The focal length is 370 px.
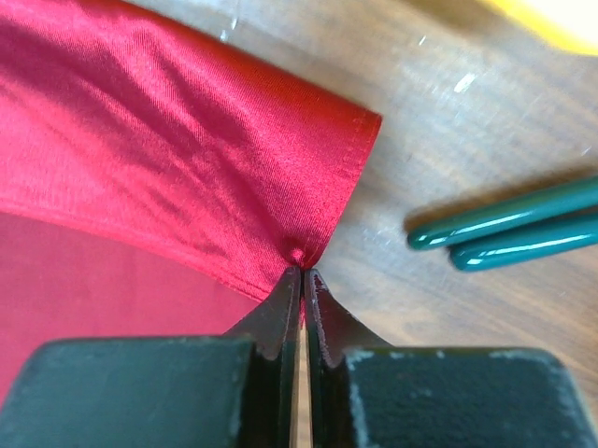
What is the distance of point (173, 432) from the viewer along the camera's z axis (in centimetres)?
2.9

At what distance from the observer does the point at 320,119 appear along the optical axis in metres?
0.14

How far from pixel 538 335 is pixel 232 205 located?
16.8 cm

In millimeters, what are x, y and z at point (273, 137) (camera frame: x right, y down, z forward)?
(-13, -36, 142)

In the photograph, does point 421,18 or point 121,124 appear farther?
point 121,124

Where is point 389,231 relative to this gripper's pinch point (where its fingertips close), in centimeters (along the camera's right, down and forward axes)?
(4.0, -1.7, 2.1)

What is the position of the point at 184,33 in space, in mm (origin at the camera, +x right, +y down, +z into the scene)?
(-45, -73, 136)

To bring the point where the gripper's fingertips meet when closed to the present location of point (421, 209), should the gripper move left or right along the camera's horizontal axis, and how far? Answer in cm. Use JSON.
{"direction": "right", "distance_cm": 5.3}

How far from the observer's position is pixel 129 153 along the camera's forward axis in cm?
16.3

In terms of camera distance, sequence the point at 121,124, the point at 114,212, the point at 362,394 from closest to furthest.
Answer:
the point at 362,394 → the point at 121,124 → the point at 114,212

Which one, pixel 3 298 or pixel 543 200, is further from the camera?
pixel 3 298

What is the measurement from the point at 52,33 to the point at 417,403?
0.17 meters

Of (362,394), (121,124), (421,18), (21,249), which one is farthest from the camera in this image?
(21,249)

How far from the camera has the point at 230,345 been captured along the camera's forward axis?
0.111 feet

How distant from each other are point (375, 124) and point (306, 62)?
36 mm

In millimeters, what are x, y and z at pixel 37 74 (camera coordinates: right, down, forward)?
(-111, -64, 149)

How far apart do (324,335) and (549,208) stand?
117 mm

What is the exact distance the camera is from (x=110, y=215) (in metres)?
0.18

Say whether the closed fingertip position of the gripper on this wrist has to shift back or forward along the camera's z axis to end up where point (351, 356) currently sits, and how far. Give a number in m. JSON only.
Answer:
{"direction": "back", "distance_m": 0.116}

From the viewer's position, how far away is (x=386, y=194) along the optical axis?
16.2cm

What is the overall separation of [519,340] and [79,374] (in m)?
0.21

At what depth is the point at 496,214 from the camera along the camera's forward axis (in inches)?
5.87

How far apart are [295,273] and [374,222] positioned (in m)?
0.05

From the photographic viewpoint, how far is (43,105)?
0.16m

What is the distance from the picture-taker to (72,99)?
0.505ft

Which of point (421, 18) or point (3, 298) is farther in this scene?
point (3, 298)

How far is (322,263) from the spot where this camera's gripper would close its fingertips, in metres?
0.03
